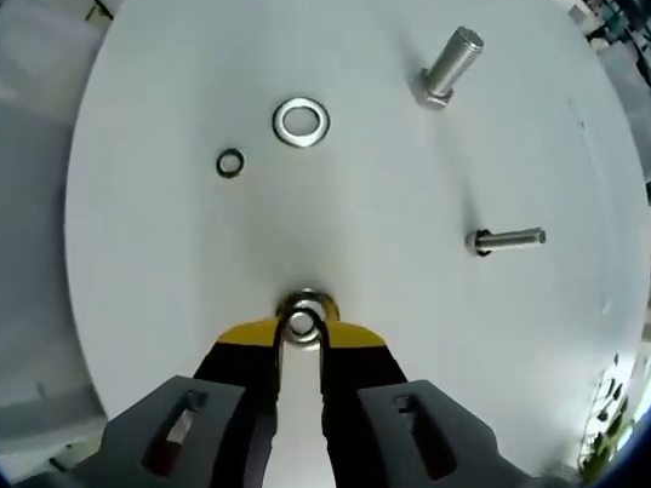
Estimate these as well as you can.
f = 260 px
What's the distance between the small bolt near (x=512, y=239) and the large washer near (x=280, y=124)? (Unit: cm)
15.6 cm
What depth would a depth sensor at the camera report for the small washer near (x=220, y=165)? (Unit: cm)
15.5 cm
Give me the width of the large washer near (x=280, y=124), please. (Unit: cm)
3.6 cm
Please report the distance between the lens and the small bolt near (x=512, y=239). (Unit: cm)
10.1 cm
Estimate the camera's range to the large bolt near (x=451, y=64). (Unit: cm)
11.8 cm
